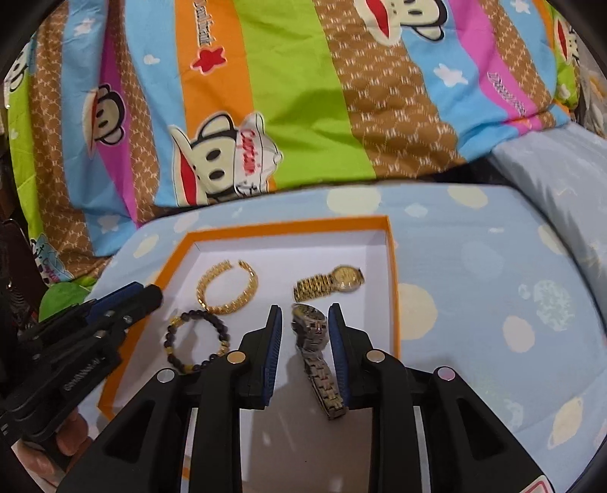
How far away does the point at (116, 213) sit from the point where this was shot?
0.450 meters
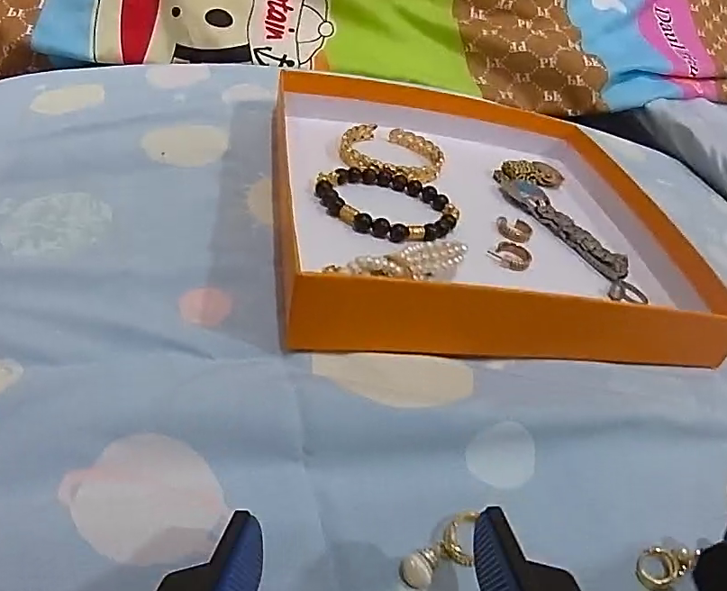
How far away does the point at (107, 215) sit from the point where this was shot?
0.221 meters
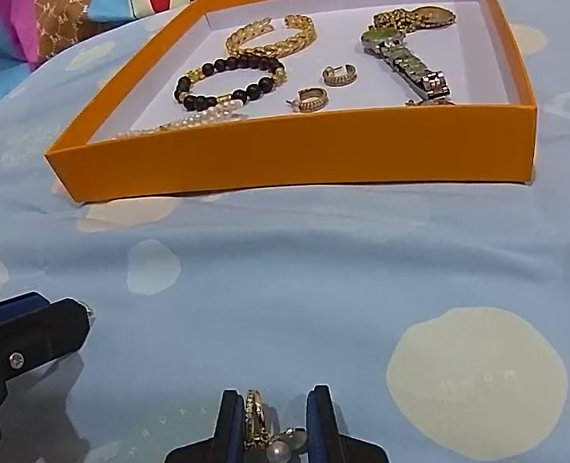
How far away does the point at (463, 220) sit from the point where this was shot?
0.158 meters
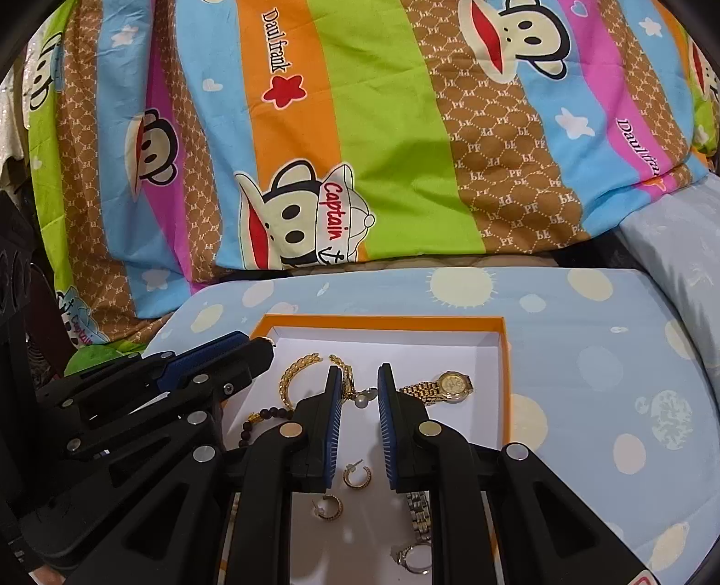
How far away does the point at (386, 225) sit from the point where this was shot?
0.377 meters
